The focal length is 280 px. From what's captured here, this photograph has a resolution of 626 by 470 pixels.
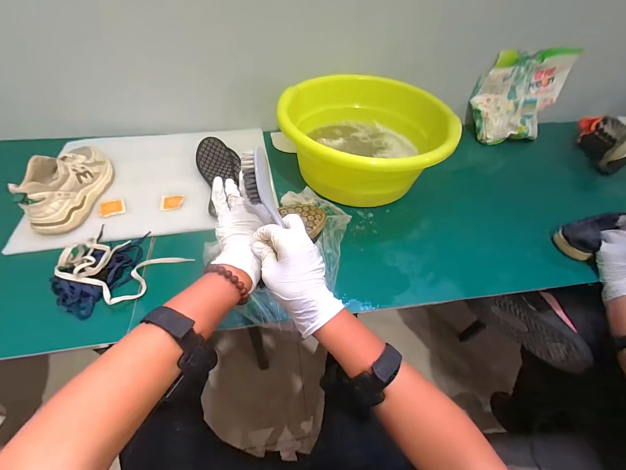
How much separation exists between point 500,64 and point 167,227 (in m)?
0.936

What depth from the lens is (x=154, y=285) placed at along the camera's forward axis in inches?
19.18

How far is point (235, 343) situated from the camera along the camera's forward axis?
1060 mm

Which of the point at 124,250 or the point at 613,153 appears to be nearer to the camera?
the point at 124,250

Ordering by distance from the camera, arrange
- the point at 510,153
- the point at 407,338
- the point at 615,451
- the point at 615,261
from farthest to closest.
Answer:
the point at 407,338, the point at 510,153, the point at 615,261, the point at 615,451

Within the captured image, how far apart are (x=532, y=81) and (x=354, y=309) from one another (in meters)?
0.861

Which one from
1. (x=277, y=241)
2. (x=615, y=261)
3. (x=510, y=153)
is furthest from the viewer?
(x=510, y=153)

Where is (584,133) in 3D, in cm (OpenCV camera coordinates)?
(79.9, -29.8, 81.1)

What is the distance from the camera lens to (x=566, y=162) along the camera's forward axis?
2.800ft

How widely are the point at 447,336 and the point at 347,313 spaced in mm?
983

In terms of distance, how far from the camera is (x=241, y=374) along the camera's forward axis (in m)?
1.033

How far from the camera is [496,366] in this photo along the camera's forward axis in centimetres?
114.8

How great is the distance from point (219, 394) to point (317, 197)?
2.742 ft

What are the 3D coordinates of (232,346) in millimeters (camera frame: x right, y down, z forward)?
(-312, 431, 1063)

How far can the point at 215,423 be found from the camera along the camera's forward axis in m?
0.960

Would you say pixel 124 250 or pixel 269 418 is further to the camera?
pixel 269 418

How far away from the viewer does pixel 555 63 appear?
0.769 meters

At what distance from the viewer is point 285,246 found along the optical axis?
0.337 metres

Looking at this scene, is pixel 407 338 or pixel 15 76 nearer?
pixel 15 76

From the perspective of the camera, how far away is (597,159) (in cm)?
74.5

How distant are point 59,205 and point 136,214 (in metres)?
0.124

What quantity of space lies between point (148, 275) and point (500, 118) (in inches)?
39.39

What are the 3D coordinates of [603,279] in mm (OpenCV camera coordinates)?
(576, 88, 546)
